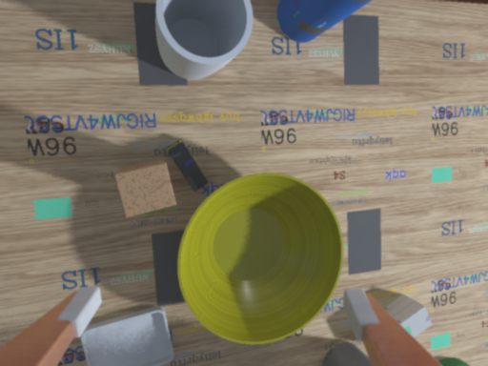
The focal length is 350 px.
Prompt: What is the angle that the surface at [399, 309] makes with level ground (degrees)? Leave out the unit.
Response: 90

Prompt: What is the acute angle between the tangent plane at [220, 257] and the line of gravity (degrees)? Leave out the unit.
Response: 89

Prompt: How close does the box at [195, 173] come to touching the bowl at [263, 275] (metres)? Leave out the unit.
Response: 0.024

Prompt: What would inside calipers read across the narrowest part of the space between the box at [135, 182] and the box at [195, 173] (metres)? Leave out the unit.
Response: 0.011

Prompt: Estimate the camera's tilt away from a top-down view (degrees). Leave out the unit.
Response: 17

